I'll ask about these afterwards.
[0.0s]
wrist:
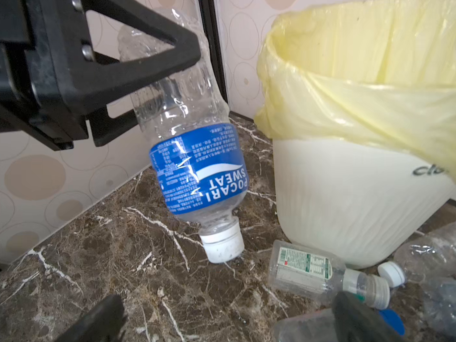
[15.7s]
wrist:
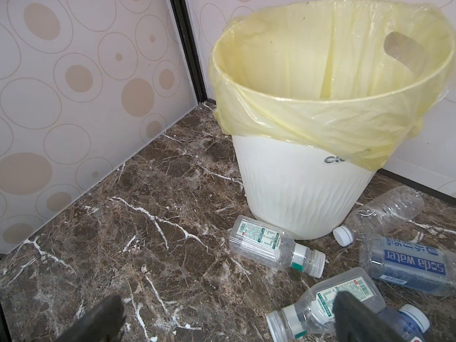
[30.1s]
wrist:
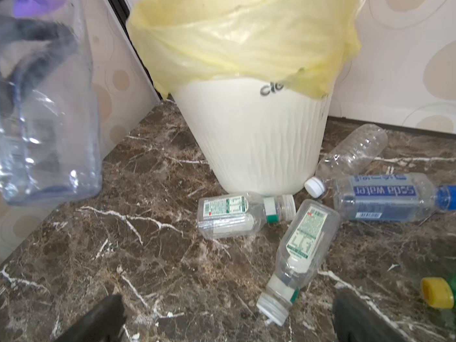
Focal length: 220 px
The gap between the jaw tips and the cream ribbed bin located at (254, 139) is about twenty-one centimetres.
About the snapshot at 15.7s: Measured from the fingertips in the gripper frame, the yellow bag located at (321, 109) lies eight centimetres right, five centimetres up and thirteen centimetres forward.
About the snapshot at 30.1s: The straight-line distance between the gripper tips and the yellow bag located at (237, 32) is nineteen centimetres.
